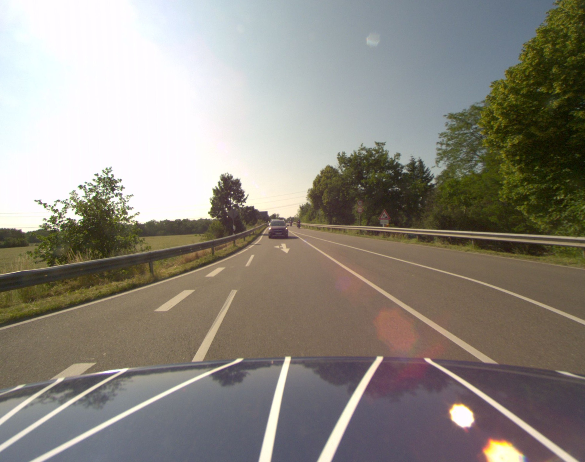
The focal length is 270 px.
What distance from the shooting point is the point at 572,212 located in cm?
958

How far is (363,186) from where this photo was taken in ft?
90.3

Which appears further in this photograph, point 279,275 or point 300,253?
point 300,253

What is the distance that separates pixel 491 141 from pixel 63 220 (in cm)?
1691

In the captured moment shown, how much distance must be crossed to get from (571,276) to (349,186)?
72.6ft

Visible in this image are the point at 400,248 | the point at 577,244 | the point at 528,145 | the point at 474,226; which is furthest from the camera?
the point at 474,226

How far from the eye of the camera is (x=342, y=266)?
30.6ft

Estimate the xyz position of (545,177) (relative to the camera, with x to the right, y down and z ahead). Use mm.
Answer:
(10643, -2280, 11557)

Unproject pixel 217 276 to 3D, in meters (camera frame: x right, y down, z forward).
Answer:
(-2.27, 1.37, 8.14)

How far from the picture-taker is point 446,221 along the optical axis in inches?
1108

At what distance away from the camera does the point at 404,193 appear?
25510mm

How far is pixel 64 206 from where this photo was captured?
9839 millimetres

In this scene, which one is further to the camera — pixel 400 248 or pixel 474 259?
pixel 400 248

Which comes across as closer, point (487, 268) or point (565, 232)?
point (487, 268)

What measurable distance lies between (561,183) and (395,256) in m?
7.14

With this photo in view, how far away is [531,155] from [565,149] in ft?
3.19

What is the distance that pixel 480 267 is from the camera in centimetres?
870

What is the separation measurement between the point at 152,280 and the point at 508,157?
12.8 metres

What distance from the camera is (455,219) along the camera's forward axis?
27.5 m

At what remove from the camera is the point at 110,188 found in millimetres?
10601

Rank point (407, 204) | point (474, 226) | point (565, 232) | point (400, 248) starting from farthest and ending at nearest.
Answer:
point (407, 204) > point (474, 226) > point (400, 248) > point (565, 232)

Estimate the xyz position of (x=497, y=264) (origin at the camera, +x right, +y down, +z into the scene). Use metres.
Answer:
(6.67, 1.09, 9.04)

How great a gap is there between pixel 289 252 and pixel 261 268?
14.3 ft
